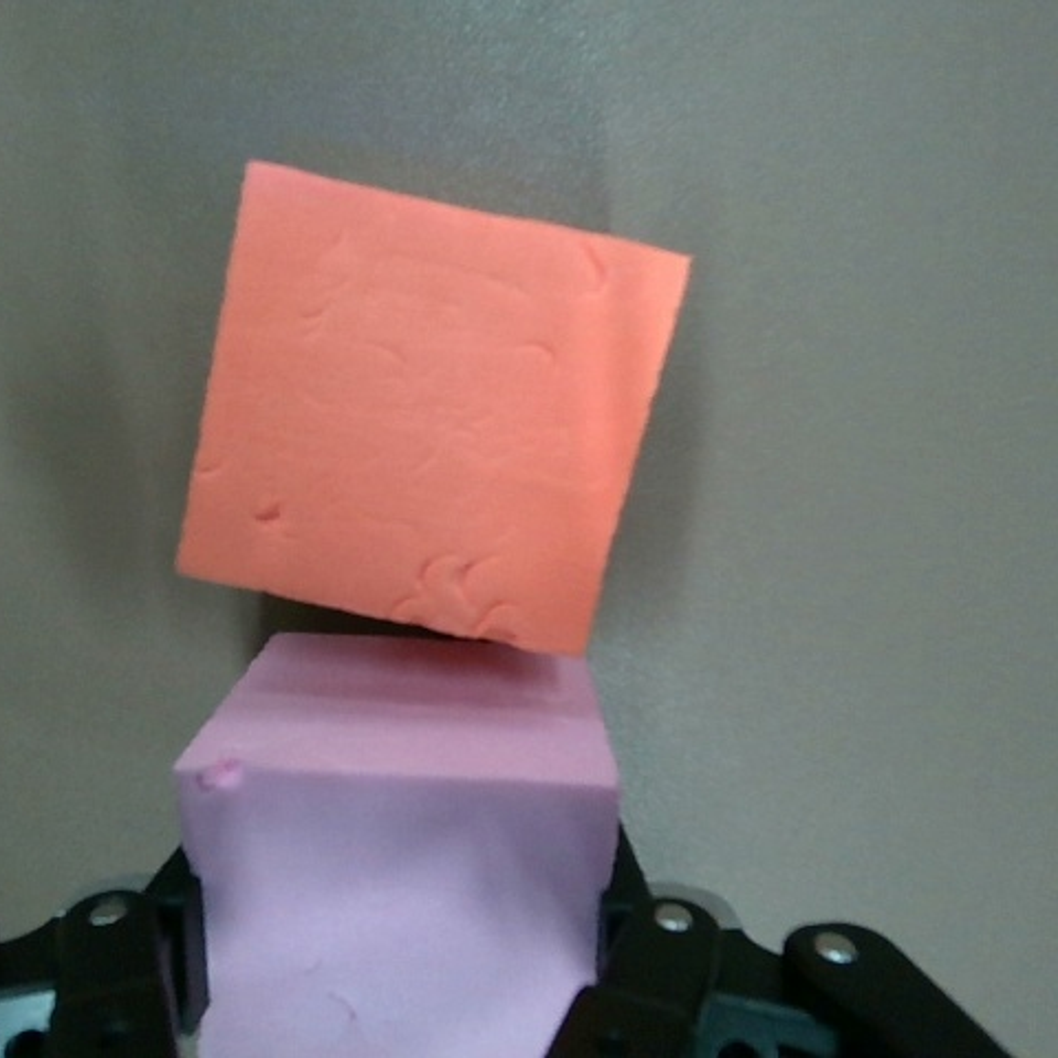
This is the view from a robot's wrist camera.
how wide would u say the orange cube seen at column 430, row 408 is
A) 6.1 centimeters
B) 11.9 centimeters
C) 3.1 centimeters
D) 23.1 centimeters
A

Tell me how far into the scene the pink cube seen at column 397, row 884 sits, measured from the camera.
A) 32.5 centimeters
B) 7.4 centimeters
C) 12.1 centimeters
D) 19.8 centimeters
C

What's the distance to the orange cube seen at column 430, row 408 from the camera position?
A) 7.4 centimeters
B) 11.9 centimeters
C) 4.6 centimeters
B

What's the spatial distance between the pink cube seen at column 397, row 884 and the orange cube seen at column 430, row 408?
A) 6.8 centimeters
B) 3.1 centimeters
A

